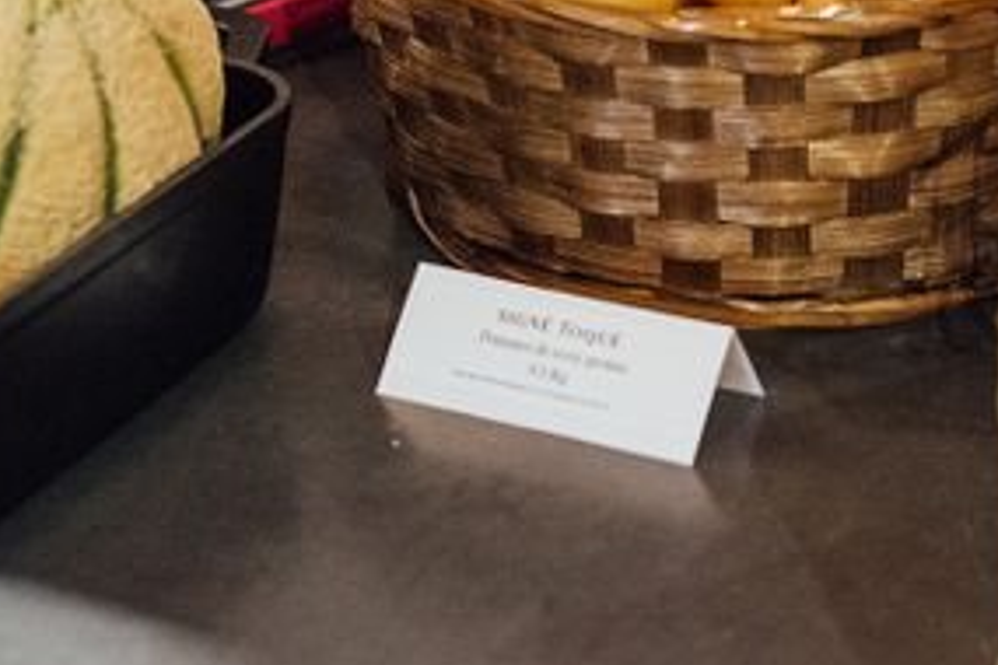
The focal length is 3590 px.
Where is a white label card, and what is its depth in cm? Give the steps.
Position in the image: (562, 362)
Endpoints: (393, 334), (761, 393)
Size in the image = sqrt((761 - 393)**2 + (393 - 334)**2) = 373 px
True size ~ 11.0 cm
Depth = focal length * true size / size in the image = 3590 * 11.0 / 373 = 105.9 cm
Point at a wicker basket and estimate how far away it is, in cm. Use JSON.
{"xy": [726, 120], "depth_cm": 104.9}
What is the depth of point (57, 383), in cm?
100.2
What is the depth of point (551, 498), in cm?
102.6
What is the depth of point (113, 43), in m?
1.006
